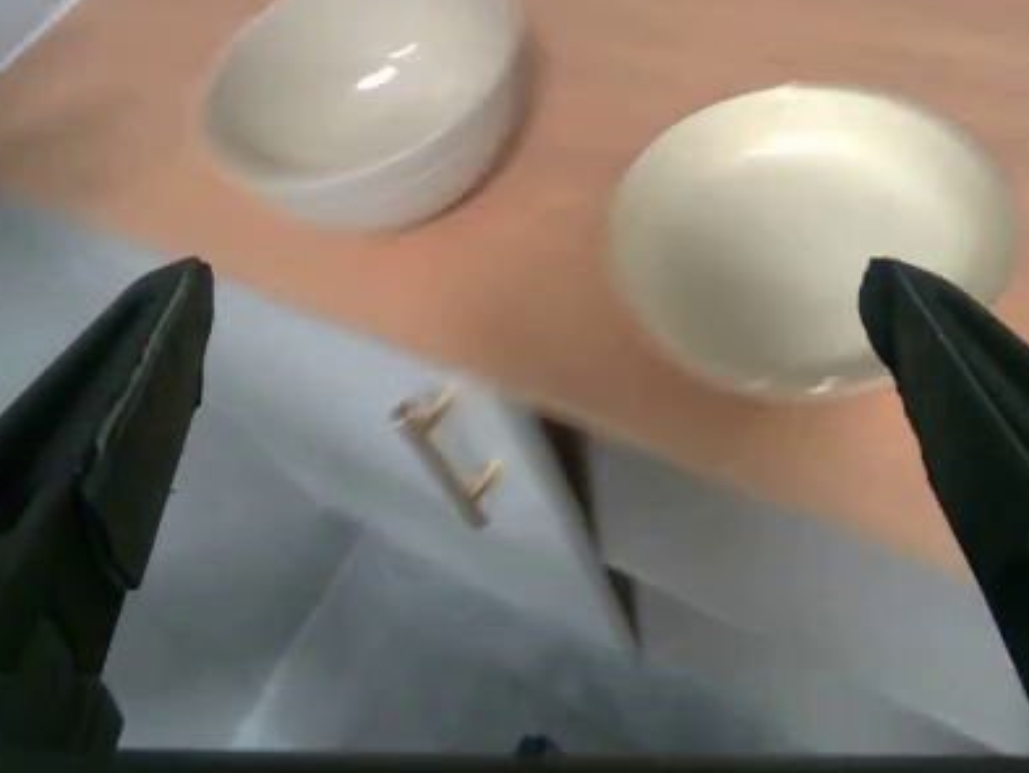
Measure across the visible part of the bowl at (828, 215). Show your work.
Actual size ≈ 15.0 cm
Edge pixels: (658, 344), (950, 124)
Apparent size = √((950 - 658)² + (344 - 124)²) = 366 px
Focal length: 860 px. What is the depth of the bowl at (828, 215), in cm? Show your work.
Distance from the camera = focal length · actual size / apparent size = 860 · 15.0 / 366 = 35.2 cm
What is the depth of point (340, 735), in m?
1.073
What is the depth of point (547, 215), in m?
0.428
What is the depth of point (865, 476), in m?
0.301
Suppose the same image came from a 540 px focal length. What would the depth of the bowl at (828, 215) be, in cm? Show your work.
Distance from the camera = focal length · actual size / apparent size = 540 · 15.0 / 366 = 22.1 cm
